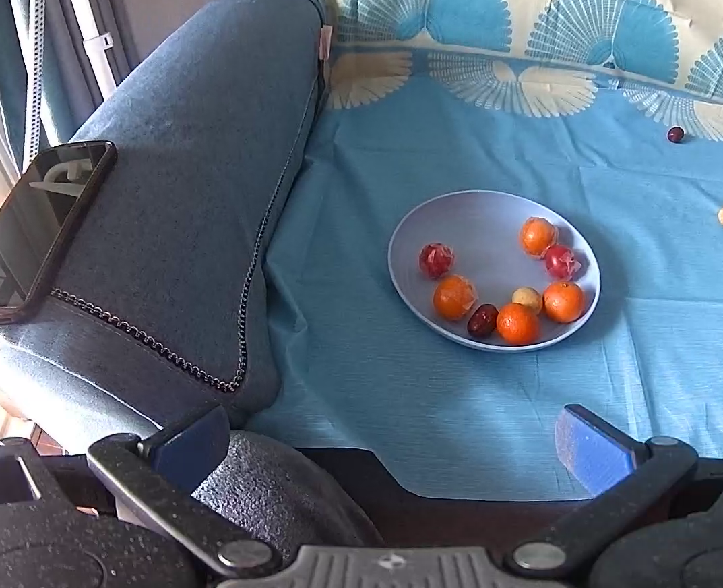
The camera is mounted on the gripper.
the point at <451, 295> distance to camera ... 41.3 centimeters
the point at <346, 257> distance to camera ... 48.3 centimeters
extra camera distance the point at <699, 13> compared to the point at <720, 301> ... 16.3 centimeters
